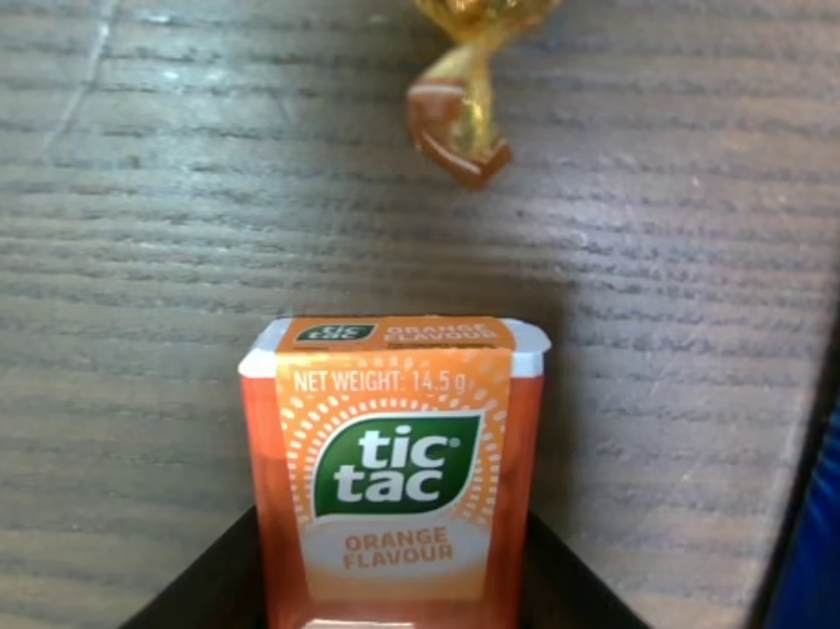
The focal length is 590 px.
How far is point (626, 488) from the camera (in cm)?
9.3
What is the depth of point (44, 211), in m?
0.08
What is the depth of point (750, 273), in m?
0.08
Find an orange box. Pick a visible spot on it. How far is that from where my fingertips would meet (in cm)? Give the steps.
Where the fingertips would meet: at (381, 547), depth ≈ 9.6 cm
Orange box: at (390, 400), depth ≈ 7.1 cm
Ahead = object depth - fingertip depth = 7.1 - 9.6 = -2.5 cm
Right of the fingertips ≈ 0.1 cm
Down from the fingertips ≈ -2.7 cm
Total distance = √(ahead² + right² + down²) = √((-2.5)² + 0.1² + (-2.7)²) = 3.7 cm
